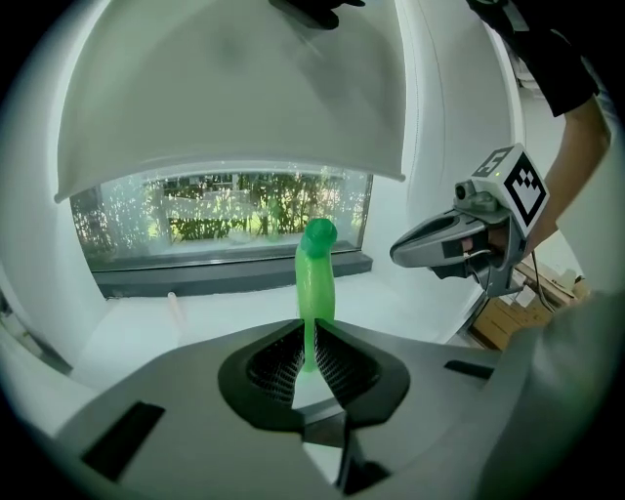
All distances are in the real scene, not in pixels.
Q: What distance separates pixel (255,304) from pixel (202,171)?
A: about 17.0 in
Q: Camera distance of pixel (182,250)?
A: about 16.2 in
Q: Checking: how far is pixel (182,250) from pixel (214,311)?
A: about 11.3 in
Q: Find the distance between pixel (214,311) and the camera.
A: about 11.7 in
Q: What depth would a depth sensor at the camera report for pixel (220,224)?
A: about 17.6 in
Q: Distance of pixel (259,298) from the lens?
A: about 14.1 in
